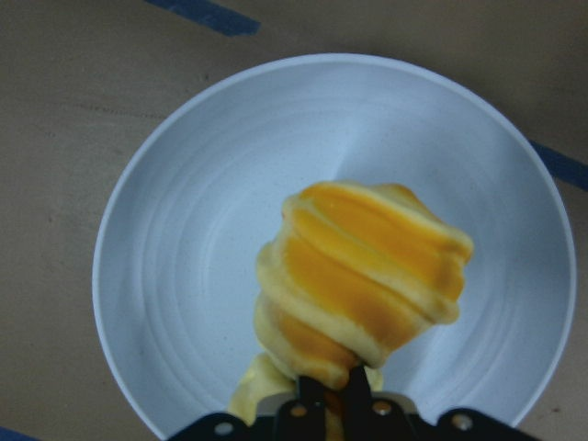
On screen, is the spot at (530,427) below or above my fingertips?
below
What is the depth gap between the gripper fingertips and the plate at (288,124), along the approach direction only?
3.0 cm
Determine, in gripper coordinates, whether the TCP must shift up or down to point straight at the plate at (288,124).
up
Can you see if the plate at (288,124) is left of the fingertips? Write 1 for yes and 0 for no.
1
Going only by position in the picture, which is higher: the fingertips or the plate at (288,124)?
the plate at (288,124)
